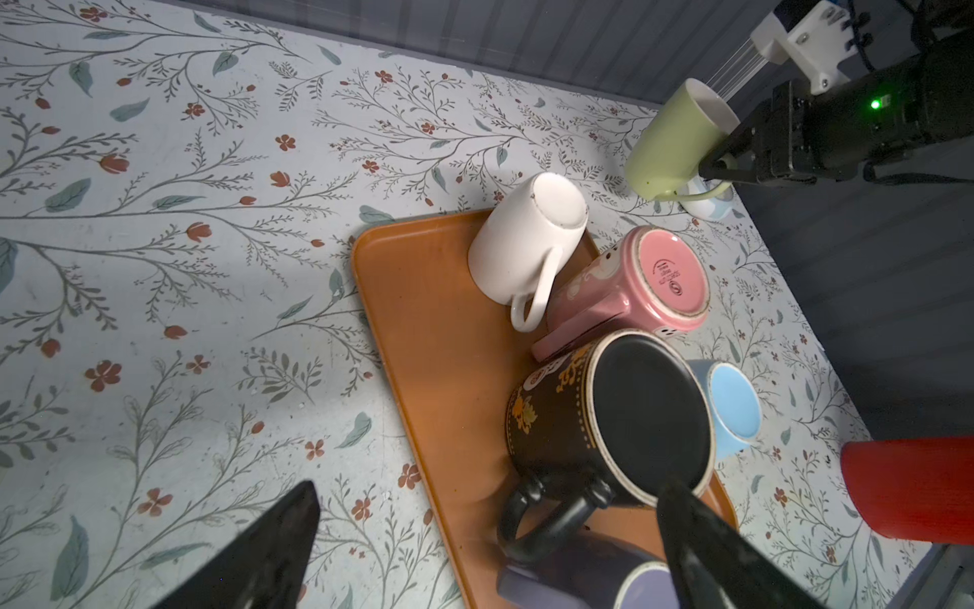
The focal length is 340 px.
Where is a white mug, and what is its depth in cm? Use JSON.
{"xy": [529, 235], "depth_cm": 26.4}
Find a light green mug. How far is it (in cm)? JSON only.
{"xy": [695, 121], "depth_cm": 34.3}
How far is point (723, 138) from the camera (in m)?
0.34
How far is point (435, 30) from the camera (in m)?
0.44
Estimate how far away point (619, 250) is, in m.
0.26
